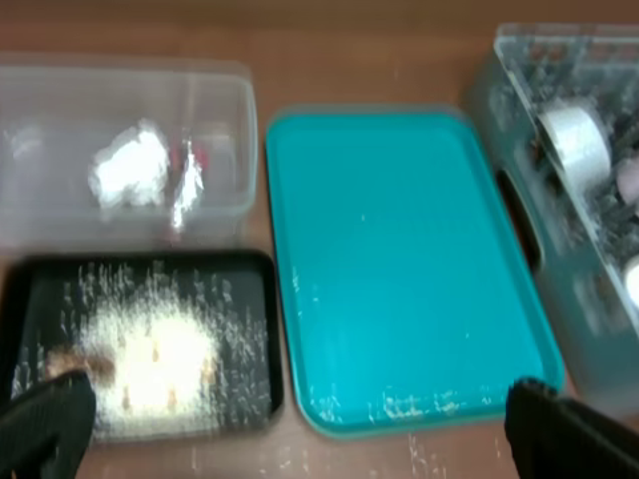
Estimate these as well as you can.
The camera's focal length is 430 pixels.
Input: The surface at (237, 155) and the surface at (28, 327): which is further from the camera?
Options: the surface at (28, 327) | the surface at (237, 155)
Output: the surface at (237, 155)
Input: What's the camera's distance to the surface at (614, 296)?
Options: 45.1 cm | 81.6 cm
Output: 45.1 cm
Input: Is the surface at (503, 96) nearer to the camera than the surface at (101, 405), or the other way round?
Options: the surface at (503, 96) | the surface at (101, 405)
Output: the surface at (101, 405)
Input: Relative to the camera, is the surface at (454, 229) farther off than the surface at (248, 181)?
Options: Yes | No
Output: Yes
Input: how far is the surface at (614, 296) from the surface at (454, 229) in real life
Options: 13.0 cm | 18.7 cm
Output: 18.7 cm
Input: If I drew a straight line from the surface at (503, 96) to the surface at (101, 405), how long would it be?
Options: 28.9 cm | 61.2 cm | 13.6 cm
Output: 61.2 cm
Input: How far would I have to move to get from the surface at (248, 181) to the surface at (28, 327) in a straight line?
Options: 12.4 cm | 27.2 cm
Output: 27.2 cm
